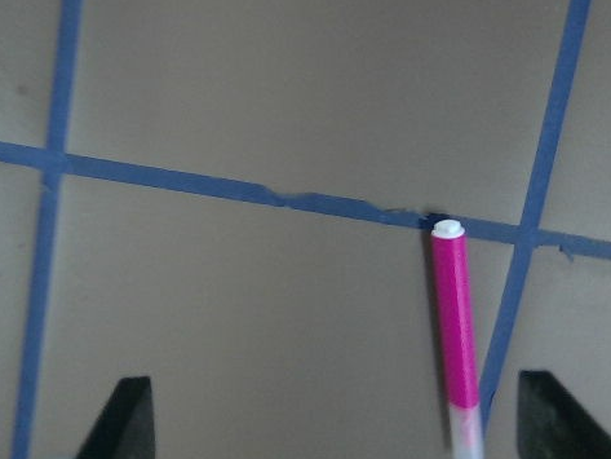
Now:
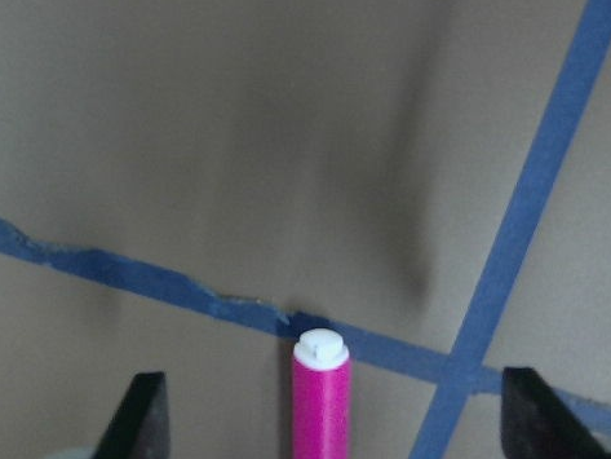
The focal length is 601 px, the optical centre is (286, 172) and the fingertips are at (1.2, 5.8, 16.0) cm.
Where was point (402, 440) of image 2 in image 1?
[498, 282]
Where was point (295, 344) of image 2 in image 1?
[431, 231]
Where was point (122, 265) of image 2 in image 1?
[328, 200]
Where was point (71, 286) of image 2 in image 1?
[301, 217]
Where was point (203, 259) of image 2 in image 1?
[373, 190]
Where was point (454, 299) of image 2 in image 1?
[517, 192]
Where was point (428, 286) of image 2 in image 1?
[501, 187]
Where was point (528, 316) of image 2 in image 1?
[561, 196]
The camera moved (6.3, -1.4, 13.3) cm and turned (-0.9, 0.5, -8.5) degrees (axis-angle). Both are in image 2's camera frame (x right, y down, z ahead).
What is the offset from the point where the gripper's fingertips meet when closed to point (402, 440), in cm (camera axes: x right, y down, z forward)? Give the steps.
Match in image 1: (498, 282)
Lens distortion: small
Corrected for the turn = (498, 282) rotated by (0.9, -0.5, 8.5) degrees = (474, 302)
Parallax in y = 302 − 440 = -138 px
Pixels from centre = 302 − 172 = 130 px
Depth = (focal length × move down − pixels from centre × move ahead) / parallax = (601 × (-1.4) − 130 × 13.3) / (-138) = (-841.4 − 1729) / (-138) = -2570.4 / (-138) = 18.6 cm
Right of the camera = (x − centre x) × depth / focal length = (402 − 286) × 18.6 / 601 = 3.6 cm
Down from the camera = (y − centre y) × depth / focal length = (440 − 172) × 18.6 / 601 = 8.3 cm
Offset = (right, down, depth) − fingertips = (3.6, 8.3, 18.6) − (1.2, 5.8, 16.0) = (2.4, 2.5, 2.6) cm
Between the fingers? no
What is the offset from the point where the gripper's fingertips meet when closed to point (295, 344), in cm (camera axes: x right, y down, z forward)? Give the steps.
Match in image 1: (431, 231)
Lens distortion: small
Corrected for the turn = (431, 231) rotated by (0.9, -0.5, 8.5) degrees = (416, 242)
Parallax in x = 416 − 295 = 121 px
Pixels from centre = 416 − 286 = 130 px
Depth = (focal length × move right − pixels from centre × move ahead) / parallax = (601 × 6.3 − 130 × 13.3) / 121 = (3786.3 − 1729) / 121 = 2057.3 / 121 = 17.0 cm
Right of the camera = (x − centre x) × depth / focal length = (295 − 286) × 17.0 / 601 = 0.3 cm
Down from the camera = (y − centre y) × depth / focal length = (344 − 172) × 17.0 / 601 = 4.9 cm
Offset = (right, down, depth) − fingertips = (0.3, 4.9, 17.0) − (1.2, 5.8, 16.0) = (-0.9, -0.9, 1.0) cm
Between the fingers? maybe
